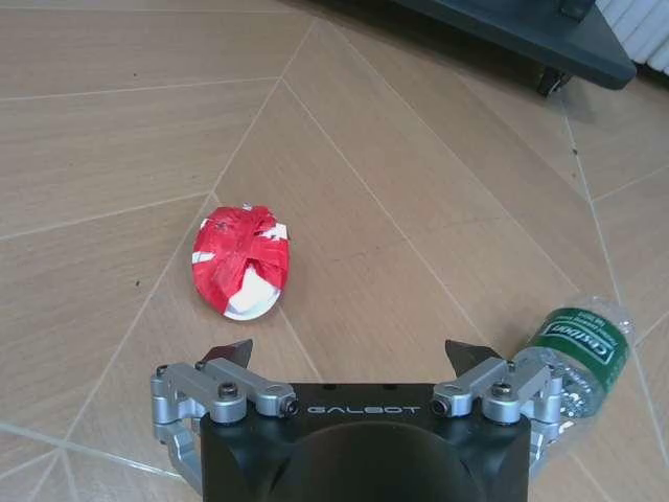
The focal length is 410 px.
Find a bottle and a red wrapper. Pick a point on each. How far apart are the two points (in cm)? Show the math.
Bottle: at (577, 350), depth ≈ 27.9 cm
Red wrapper: at (241, 260), depth ≈ 27.1 cm
Offset across the image ≈ 23.5 cm
Depth offset = 27.9 - 27.1 = 0.8 cm
Total distance = √(offset across the image² + depth offset²) = √(23.5² + 0.8²) = 23.5 cm
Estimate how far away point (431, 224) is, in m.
0.396
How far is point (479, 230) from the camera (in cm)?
41.2
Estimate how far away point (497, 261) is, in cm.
39.3
